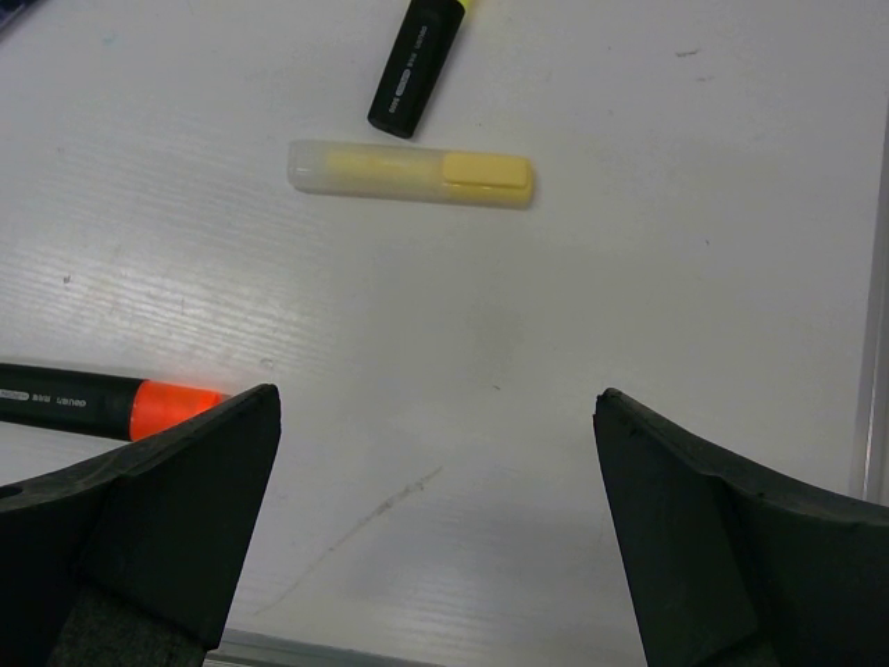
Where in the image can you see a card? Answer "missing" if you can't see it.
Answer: missing
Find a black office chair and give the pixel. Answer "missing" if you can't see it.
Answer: missing
